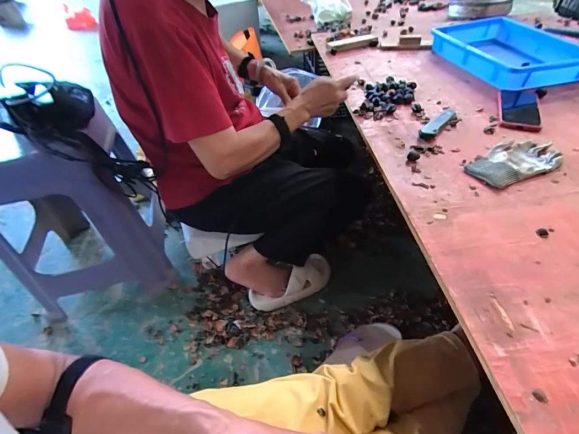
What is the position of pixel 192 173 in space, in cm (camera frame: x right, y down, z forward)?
(-21.4, -9.4, 67.5)

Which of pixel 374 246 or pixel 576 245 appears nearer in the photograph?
pixel 576 245

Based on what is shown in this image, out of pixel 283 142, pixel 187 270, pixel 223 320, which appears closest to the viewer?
pixel 283 142

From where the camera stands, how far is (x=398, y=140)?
0.664 m

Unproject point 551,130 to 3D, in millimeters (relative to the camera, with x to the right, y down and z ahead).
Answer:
(548, -180, 665)

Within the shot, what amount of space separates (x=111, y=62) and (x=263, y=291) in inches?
23.76

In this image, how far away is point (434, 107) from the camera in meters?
0.758

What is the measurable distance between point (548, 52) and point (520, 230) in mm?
771

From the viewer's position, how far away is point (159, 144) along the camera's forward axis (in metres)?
0.625

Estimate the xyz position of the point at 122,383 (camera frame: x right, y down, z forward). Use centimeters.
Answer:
(-15.8, 15.8, 28.6)

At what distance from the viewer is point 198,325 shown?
81.6cm

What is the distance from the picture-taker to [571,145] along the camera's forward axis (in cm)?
62.7

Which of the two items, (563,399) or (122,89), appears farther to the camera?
(122,89)

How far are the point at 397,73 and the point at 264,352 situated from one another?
0.877 m

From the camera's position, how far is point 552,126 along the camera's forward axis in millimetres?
677

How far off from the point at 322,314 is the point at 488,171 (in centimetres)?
51.0

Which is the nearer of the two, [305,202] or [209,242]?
[305,202]

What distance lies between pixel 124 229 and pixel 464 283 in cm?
70.3

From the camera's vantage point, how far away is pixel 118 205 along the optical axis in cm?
70.8

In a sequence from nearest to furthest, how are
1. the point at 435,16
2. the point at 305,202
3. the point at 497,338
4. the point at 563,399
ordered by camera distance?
the point at 563,399 → the point at 497,338 → the point at 305,202 → the point at 435,16

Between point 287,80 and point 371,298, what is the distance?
619 mm

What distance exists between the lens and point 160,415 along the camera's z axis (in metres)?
0.259

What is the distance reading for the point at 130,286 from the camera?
2.980 feet
